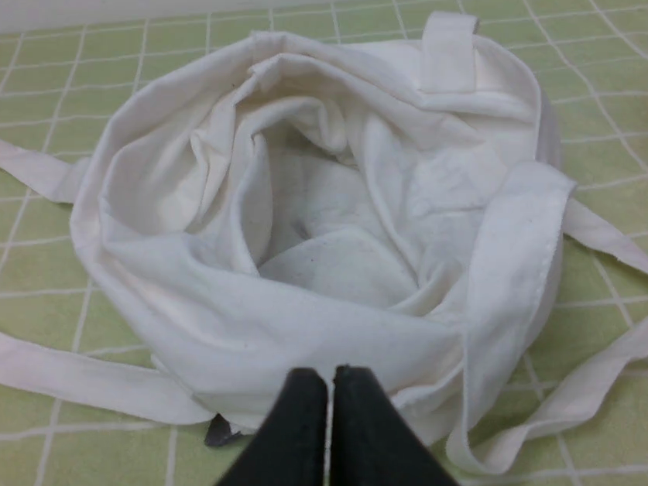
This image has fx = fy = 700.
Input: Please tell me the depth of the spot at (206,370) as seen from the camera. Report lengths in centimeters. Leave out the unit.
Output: 22.5
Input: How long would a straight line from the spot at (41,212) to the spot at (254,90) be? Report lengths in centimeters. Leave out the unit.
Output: 14.3
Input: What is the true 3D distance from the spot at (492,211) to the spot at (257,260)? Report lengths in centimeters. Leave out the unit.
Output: 10.2
